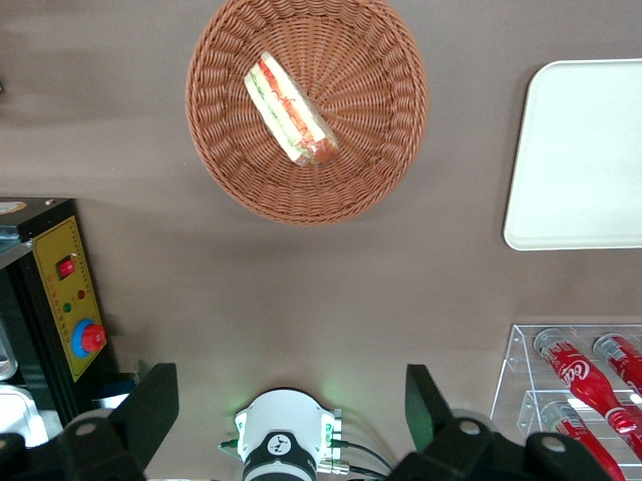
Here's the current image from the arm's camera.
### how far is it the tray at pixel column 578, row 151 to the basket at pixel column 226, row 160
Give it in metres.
~0.489 m

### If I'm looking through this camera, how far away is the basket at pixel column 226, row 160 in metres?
~0.516 m

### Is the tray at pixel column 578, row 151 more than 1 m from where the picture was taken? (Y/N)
N

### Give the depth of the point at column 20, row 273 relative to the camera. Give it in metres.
~0.475 m

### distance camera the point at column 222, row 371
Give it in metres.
~0.707 m

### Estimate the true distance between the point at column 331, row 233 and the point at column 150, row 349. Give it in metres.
~0.387 m

